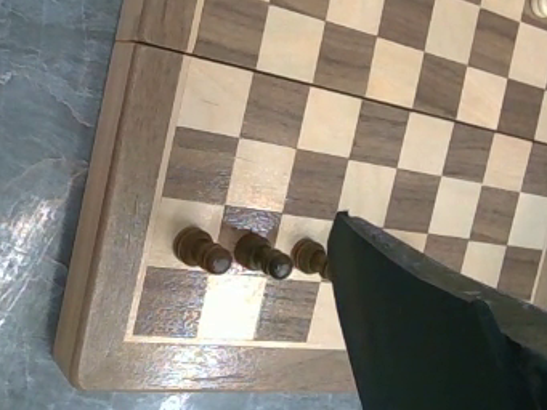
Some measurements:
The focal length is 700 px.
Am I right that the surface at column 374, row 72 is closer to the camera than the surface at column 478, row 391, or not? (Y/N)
N
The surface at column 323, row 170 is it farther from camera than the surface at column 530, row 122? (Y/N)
N
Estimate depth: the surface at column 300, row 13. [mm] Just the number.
300
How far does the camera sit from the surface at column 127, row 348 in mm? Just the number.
288
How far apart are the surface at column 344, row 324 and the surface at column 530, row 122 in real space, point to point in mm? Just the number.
287
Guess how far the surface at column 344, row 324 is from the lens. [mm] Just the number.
148
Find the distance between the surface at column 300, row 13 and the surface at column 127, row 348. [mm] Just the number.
160
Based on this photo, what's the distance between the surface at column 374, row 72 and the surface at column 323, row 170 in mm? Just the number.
52
